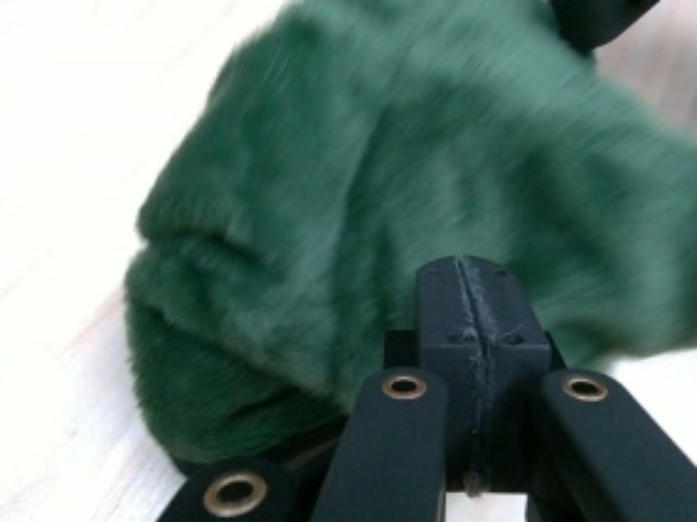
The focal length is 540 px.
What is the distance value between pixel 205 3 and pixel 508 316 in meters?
0.234

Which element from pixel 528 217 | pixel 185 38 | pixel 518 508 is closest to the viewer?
pixel 528 217

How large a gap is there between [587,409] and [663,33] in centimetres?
26.9

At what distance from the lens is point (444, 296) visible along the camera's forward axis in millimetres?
90

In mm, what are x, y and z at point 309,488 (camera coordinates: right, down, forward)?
(-4, 26, 61)

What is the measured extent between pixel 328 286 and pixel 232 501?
7.0 cm

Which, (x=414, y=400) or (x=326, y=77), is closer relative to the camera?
(x=414, y=400)

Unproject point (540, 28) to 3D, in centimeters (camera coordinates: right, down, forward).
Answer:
(5.5, -6.6, 14.7)

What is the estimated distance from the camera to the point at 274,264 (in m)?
0.127

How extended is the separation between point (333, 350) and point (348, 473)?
55 mm

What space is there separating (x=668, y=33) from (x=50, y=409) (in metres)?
0.307

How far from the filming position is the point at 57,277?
17.6cm

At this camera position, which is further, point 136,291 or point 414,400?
point 136,291

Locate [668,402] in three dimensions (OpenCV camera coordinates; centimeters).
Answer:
(9.8, 4.4, 15.3)

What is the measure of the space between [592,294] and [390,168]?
0.054m

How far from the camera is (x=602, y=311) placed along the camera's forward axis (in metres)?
0.114

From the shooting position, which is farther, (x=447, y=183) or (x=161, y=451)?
(x=161, y=451)

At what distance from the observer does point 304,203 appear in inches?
5.03

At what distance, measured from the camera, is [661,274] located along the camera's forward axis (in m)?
0.113

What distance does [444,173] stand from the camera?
124 millimetres

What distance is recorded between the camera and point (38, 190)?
19.5 cm

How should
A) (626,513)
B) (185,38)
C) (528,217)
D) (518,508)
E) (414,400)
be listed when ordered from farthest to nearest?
(185,38) > (518,508) > (528,217) > (414,400) > (626,513)

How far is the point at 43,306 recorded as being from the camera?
171mm
